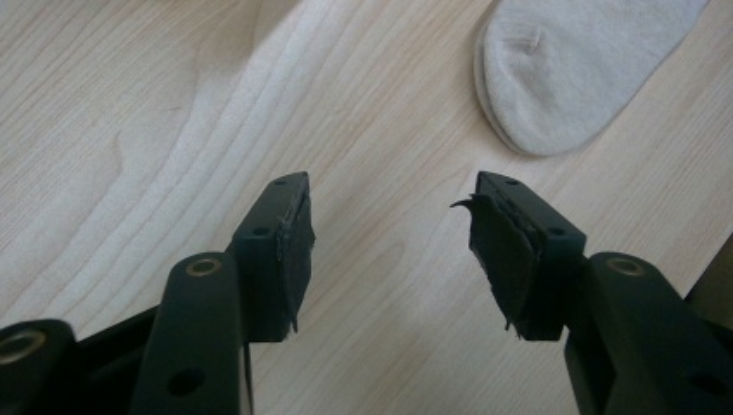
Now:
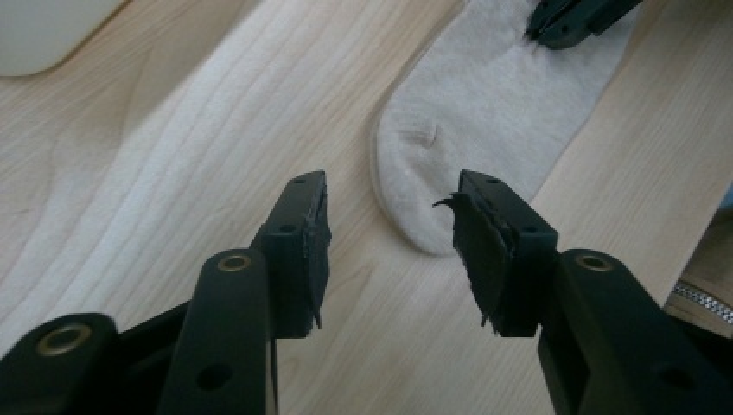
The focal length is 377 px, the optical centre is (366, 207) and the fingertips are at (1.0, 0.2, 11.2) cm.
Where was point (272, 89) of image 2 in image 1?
[381, 6]
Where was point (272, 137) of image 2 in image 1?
[382, 49]
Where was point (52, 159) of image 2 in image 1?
[197, 65]
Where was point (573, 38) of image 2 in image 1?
out of view
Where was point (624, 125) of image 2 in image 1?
[717, 45]
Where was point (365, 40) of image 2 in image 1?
out of view
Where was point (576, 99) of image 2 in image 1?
[678, 14]
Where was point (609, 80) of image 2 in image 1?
out of view
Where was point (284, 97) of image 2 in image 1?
[394, 12]
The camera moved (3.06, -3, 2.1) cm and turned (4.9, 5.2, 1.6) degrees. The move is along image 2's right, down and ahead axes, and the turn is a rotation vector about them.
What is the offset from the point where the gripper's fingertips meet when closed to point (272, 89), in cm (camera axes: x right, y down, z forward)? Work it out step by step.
Match in image 1: (381, 6)
Lens distortion: small
Corrected for the turn = (381, 6) rotated by (-4.9, -5.2, -1.6) degrees = (342, 46)
Disparity in x = 342 - 272 = 70 px
Pixels from centre = 342 - 366 = -24 px
Depth = (focal length * move right - pixels from centre * move ahead) / disparity = (377 * 3.06 - (-24) * 2.1) / 70 = (1153.62 - (-50.4)) / 70 = 1204.02 / 70 = 17.2 cm
Right of the camera = (x - centre x) * depth / focal length = (272 - 366) * 17.2 / 377 = -4.3 cm
Down from the camera = (y - centre y) * depth / focal length = (89 - 207) * 17.2 / 377 = -5.4 cm
From the fingertips = (right, down, depth) - fingertips = (-4.3, -5.4, 17.2) - (1.0, 0.2, 11.2) = (-5.3, -5.6, 6.0) cm
Would closing now pinch that exact spot? no
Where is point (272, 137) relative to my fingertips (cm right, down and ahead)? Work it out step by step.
Match in image 1: (382, 49)
Lens distortion: small
Corrected for the turn = (382, 49) rotated by (-4.9, -5.2, -1.6) degrees = (344, 86)
Disparity in x = 344 - 272 = 72 px
Pixels from centre = 344 - 366 = -22 px
Depth = (focal length * move right - pixels from centre * move ahead) / disparity = (377 * 3.06 - (-22) * 2.1) / 72 = (1153.62 - (-46.2)) / 72 = 1199.82 / 72 = 16.7 cm
Right of the camera = (x - centre x) * depth / focal length = (272 - 366) * 16.7 / 377 = -4.2 cm
Down from the camera = (y - centre y) * depth / focal length = (137 - 207) * 16.7 / 377 = -3.1 cm
From the fingertips = (right, down, depth) - fingertips = (-4.2, -3.1, 16.7) - (1.0, 0.2, 11.2) = (-5.2, -3.3, 5.5) cm
Would closing now pinch that exact spot? no
